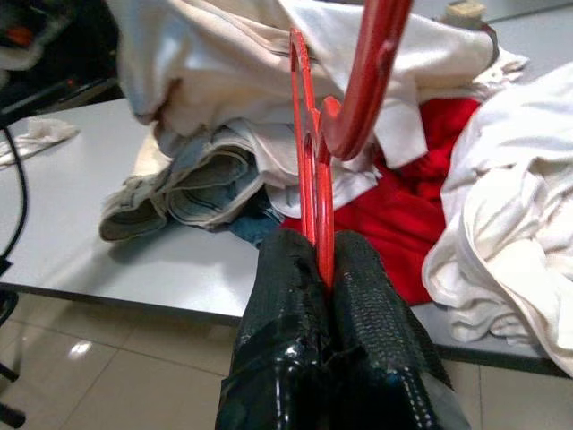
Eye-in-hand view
the surface at <140, 69> observed depth (centimeters)	26.8
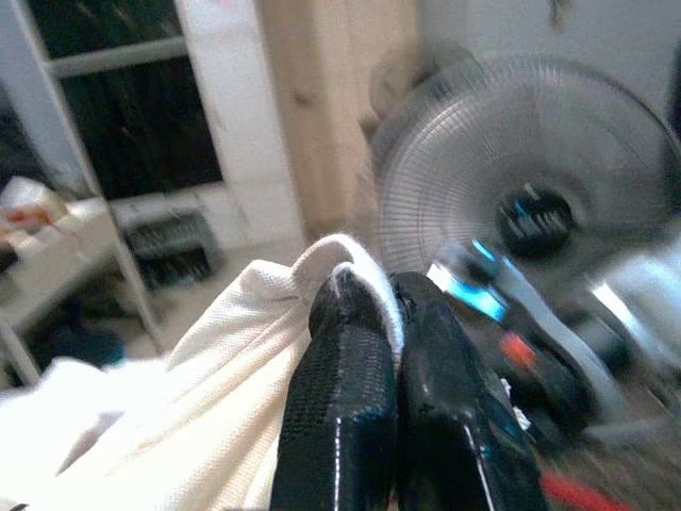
the surface at <418, 341> observed depth (centimeters)	6.7
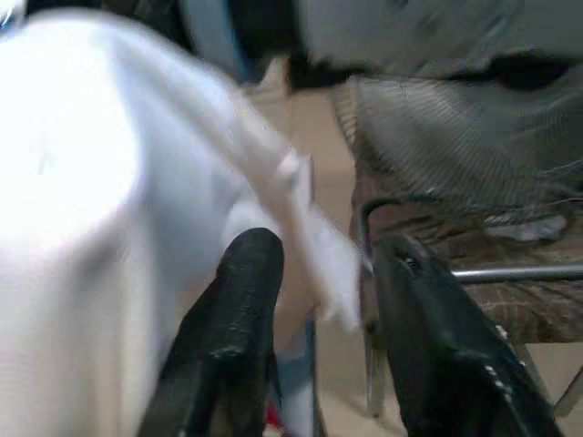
the surface at <117, 204> observed depth (centimeters)	6.8
